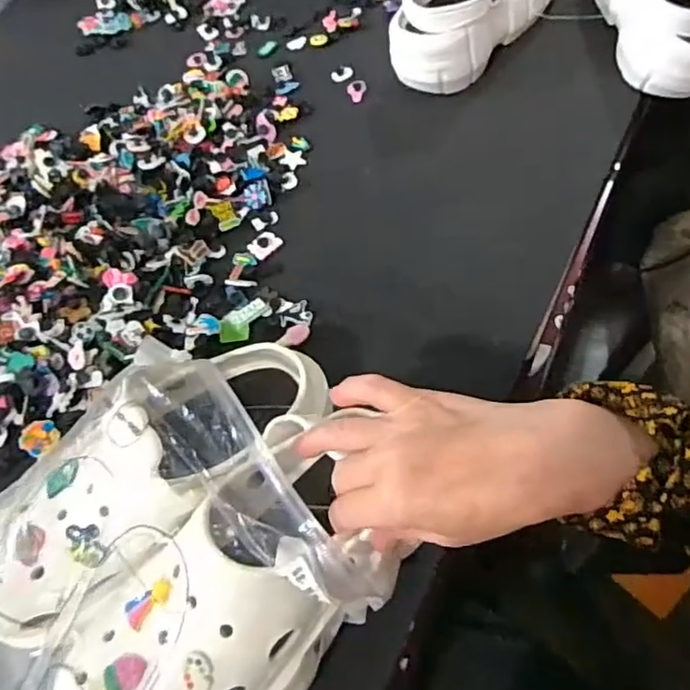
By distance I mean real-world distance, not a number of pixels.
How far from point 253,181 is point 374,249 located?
16.2cm

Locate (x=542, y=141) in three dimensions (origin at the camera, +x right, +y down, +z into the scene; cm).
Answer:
(21.6, -22.0, 63.0)

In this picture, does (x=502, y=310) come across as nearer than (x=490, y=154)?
Yes

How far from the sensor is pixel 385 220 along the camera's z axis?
599 mm

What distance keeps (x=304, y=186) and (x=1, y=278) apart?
31.3 cm

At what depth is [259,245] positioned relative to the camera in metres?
0.603

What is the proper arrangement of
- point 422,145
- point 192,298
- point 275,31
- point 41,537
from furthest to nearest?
point 275,31 → point 422,145 → point 192,298 → point 41,537

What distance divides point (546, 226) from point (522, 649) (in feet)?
1.506

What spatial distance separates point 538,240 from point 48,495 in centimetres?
45.6

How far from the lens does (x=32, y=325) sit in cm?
57.7

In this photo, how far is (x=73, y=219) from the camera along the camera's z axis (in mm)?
652

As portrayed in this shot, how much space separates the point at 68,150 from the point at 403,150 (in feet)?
1.309

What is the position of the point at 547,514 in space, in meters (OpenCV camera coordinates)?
(0.096, 0.080, 0.271)

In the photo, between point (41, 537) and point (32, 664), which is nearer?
point (32, 664)

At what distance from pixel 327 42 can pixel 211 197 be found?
31.0 cm

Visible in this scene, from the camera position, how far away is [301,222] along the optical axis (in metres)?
0.614

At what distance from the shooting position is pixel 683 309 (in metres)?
0.604

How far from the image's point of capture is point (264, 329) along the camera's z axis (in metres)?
0.543

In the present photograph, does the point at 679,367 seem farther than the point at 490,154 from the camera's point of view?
No

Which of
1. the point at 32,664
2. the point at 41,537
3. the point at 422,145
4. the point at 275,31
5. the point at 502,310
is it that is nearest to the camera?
the point at 32,664

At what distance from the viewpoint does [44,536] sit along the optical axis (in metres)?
0.393

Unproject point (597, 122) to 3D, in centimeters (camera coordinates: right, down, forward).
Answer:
(27.7, -24.3, 63.1)

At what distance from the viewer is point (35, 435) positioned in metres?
0.517
